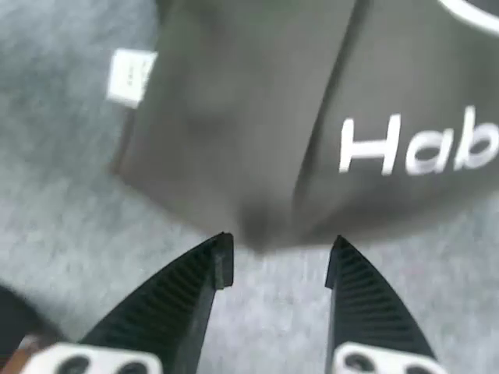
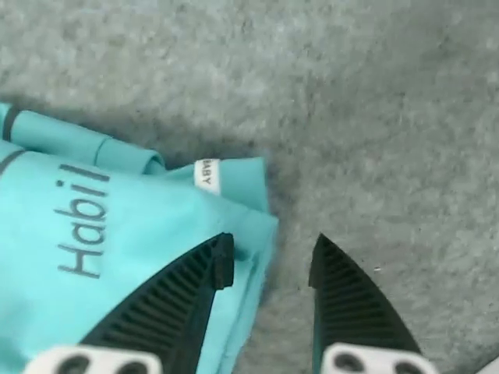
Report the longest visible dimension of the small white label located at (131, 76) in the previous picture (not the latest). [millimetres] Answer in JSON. {"result_mm": 24}
